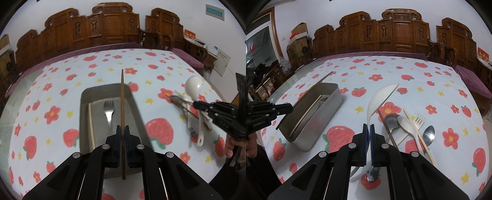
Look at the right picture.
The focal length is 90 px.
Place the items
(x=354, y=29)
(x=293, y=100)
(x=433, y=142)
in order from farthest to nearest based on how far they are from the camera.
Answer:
(x=354, y=29) > (x=293, y=100) > (x=433, y=142)

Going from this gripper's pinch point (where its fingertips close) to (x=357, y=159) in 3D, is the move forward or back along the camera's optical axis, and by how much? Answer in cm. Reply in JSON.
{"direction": "back", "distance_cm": 6.3}

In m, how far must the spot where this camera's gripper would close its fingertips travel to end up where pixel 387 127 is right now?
0.078

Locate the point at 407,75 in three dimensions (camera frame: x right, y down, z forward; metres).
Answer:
(0.159, -0.118, 0.357)

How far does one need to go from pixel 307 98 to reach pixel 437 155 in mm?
393

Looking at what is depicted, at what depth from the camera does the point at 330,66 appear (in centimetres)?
58.7

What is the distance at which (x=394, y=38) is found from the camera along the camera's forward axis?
0.956 m

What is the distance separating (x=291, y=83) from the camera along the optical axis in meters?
0.541

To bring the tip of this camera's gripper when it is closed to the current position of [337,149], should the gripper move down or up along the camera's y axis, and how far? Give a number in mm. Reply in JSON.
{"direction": "down", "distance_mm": 61}

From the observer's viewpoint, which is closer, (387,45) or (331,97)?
(331,97)

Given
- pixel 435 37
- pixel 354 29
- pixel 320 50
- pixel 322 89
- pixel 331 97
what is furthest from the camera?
pixel 320 50

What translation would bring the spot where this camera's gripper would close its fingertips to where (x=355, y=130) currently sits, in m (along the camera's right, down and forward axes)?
(-0.030, 0.025, 0.079)

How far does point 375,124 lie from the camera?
0.214 metres

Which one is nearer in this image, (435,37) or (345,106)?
(345,106)

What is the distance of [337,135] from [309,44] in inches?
88.96

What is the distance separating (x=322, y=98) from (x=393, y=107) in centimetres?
24.6

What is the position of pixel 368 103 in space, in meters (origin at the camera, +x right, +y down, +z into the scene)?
(-0.001, -0.001, 0.267)

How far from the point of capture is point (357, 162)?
65 millimetres

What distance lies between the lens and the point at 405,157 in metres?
0.068

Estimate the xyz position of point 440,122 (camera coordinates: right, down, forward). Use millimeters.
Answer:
(179, 47, 182)

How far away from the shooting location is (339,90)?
257 millimetres

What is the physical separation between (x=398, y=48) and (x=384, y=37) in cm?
22.9

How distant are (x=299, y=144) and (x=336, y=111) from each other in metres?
0.140

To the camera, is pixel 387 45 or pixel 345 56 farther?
pixel 345 56

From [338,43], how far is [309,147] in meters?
1.584

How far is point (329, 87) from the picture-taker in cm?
28.9

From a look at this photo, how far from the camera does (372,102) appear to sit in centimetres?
12.4
